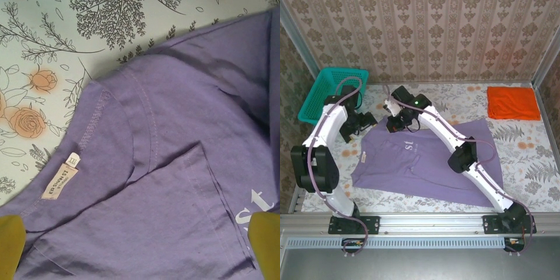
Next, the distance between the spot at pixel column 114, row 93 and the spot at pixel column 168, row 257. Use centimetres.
They're about 19.9 centimeters apart.

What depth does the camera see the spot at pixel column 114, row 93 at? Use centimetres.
About 19.4 centimeters.

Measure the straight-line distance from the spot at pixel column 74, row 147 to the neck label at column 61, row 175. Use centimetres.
Straight line: 2.9 centimeters.

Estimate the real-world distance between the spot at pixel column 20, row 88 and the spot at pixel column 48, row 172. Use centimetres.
They're about 7.7 centimeters apart.

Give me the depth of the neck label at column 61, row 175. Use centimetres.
That's 20.6 centimeters.

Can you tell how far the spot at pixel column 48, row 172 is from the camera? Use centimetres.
It's 20.7 centimeters away.

